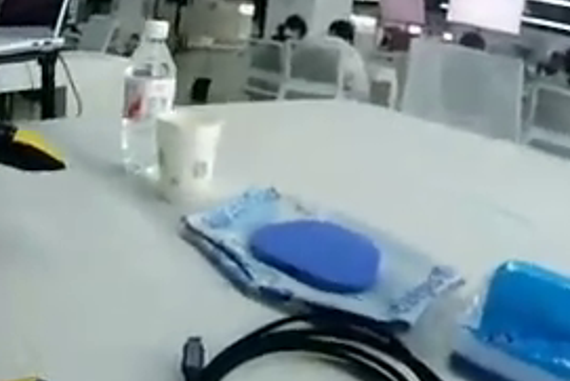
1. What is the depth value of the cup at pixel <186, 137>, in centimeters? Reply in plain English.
In camera coordinates, the cup at pixel <186, 137> has a depth of 40.0 centimeters.
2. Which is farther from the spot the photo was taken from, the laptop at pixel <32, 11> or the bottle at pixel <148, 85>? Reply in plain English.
Between the laptop at pixel <32, 11> and the bottle at pixel <148, 85>, the one lying at greater depth is the laptop.
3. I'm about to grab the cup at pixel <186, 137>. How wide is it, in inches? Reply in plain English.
A gripper closing on the cup at pixel <186, 137> needs an opening of about 2.2 inches.
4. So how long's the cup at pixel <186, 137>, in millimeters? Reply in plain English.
Physically, the cup at pixel <186, 137> is about 84 millimeters in length.
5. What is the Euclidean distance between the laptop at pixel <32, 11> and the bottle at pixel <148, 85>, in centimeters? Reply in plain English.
The distance from the laptop at pixel <32, 11> to the bottle at pixel <148, 85> is 52.6 centimeters.
